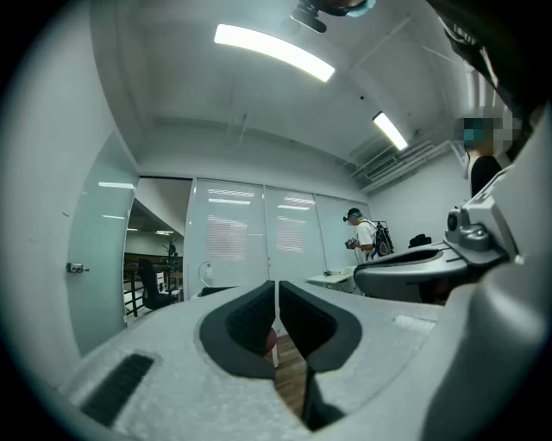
Who is nearer to the camera, the spot at (x=295, y=206) or the spot at (x=210, y=210)?
[a] the spot at (x=210, y=210)
[b] the spot at (x=295, y=206)
[a] the spot at (x=210, y=210)

What's the straight distance from the spot at (x=210, y=210) over to the spot at (x=273, y=129)?
[a] 1.93 meters
[b] 3.78 meters
[c] 14.59 meters
[d] 7.43 meters
[a] 1.93 meters

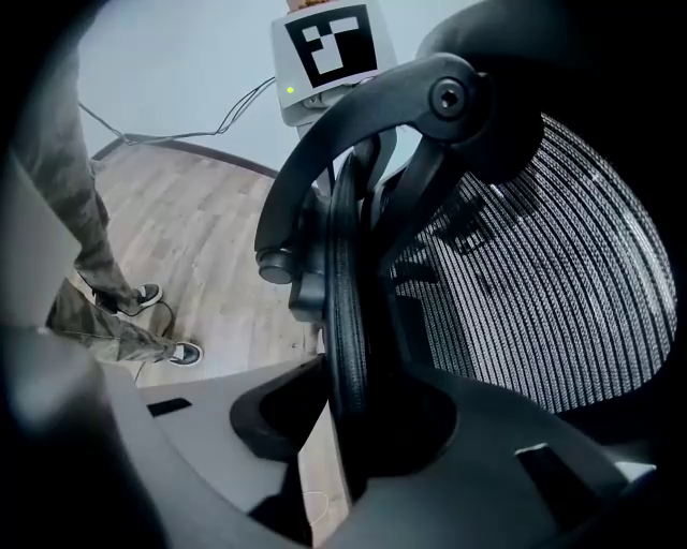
Who is nearer to the camera, the spot at (x=243, y=331) or the spot at (x=233, y=245)?
[a] the spot at (x=243, y=331)
[b] the spot at (x=233, y=245)
[a] the spot at (x=243, y=331)

What's the straight distance from the spot at (x=233, y=245) over to the spot at (x=268, y=151)?
[a] 1.04 meters
[b] 3.70 meters
[c] 1.96 meters
[d] 6.96 meters
[a] 1.04 meters

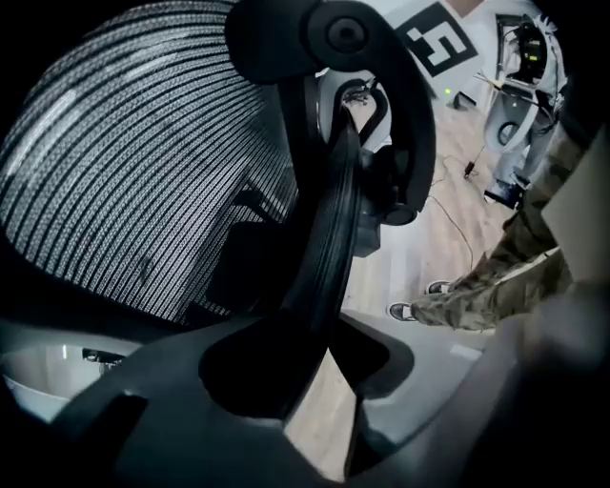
Who is nearer to the camera, the spot at (x=410, y=316) or the spot at (x=414, y=269)?
[a] the spot at (x=414, y=269)
[b] the spot at (x=410, y=316)
[b] the spot at (x=410, y=316)

What's the straight distance from the spot at (x=414, y=269) over to the spot at (x=415, y=221)?
[a] 0.20 meters
[b] 0.36 meters
[b] 0.36 meters

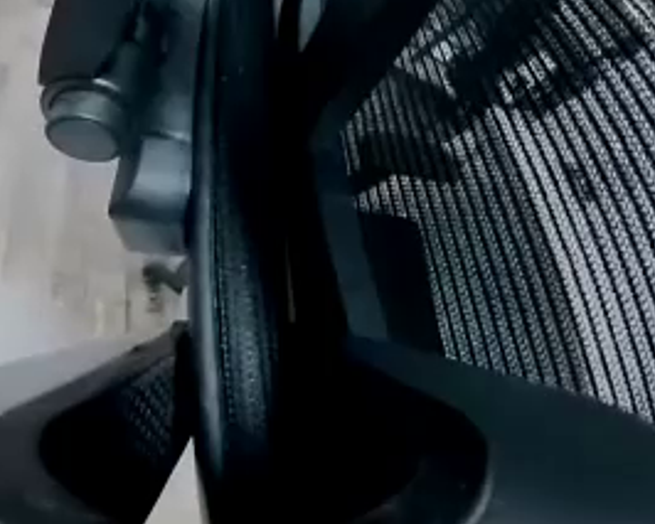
What's the straight distance from the spot at (x=18, y=20) over to the spot at (x=23, y=65)?
[a] 0.43 meters
[b] 0.14 meters
[c] 0.20 meters
[d] 0.30 meters
[c] 0.20 meters

